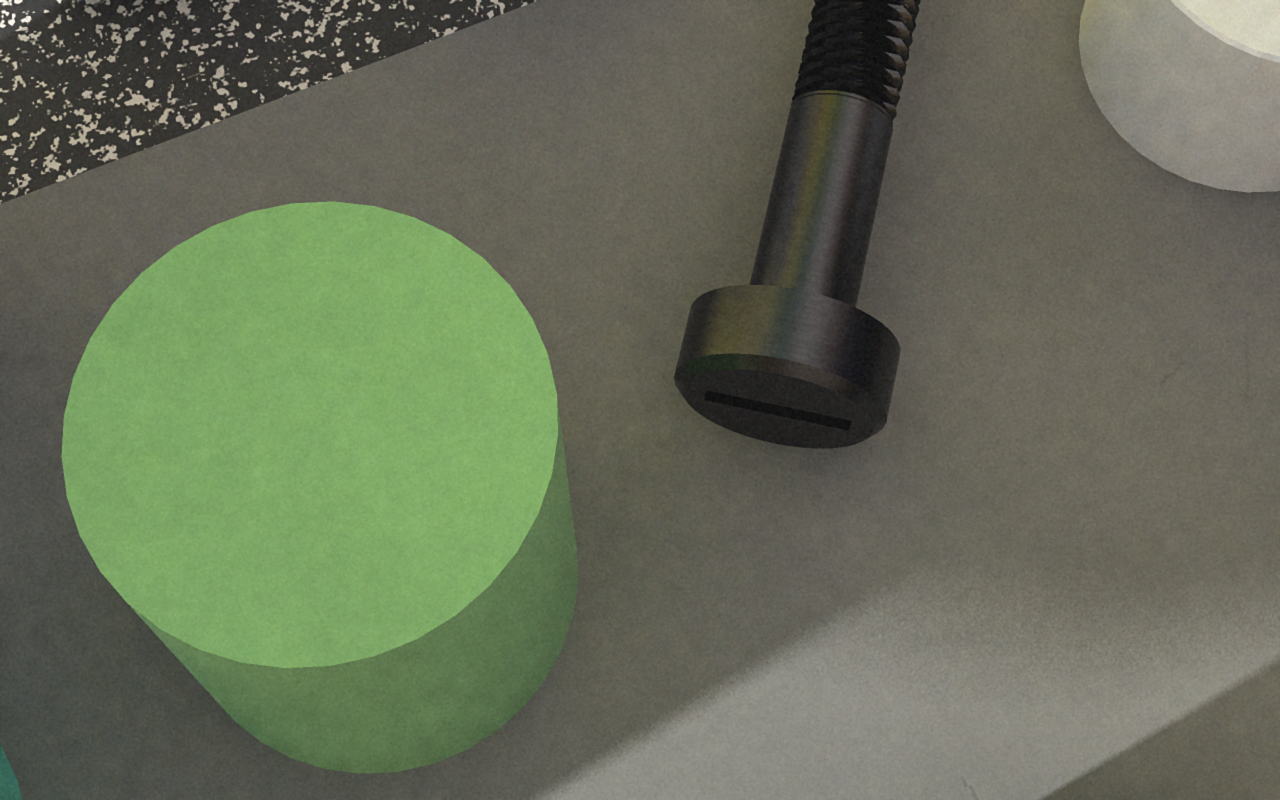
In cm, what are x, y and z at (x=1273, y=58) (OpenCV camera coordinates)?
(8.6, -4.7, 28.2)

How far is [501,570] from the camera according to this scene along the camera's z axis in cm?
23.2

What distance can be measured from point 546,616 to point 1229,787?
0.098m

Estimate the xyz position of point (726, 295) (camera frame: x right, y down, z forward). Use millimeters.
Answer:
(12, -14, 283)

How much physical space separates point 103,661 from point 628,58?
0.401 ft

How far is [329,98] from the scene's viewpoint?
32.5 cm

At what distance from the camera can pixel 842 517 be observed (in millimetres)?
300

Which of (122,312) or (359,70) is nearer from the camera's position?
(122,312)

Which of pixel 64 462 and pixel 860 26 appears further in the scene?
pixel 860 26

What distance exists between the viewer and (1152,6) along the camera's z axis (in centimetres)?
29.1

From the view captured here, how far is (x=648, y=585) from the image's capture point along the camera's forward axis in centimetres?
29.6

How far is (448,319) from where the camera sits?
243mm

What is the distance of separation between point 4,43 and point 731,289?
13.0 centimetres

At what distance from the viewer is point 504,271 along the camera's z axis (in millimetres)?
314

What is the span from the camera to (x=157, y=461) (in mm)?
237

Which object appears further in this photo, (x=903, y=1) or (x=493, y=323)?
(x=903, y=1)

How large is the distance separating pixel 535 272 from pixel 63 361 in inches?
2.82
